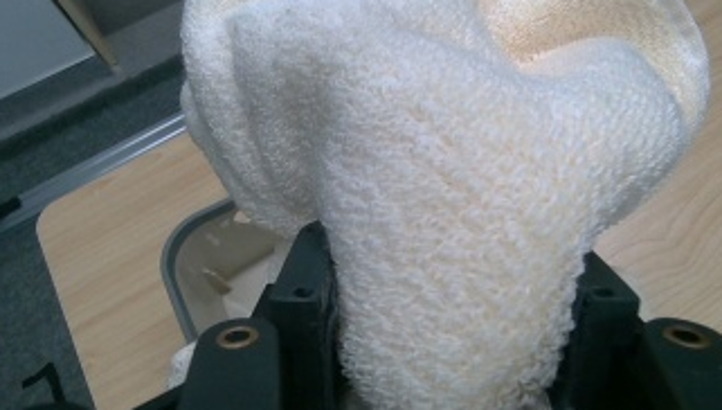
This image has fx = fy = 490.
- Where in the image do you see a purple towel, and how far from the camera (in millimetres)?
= No purple towel in this image.
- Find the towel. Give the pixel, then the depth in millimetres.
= <444, 183>, 74 millimeters
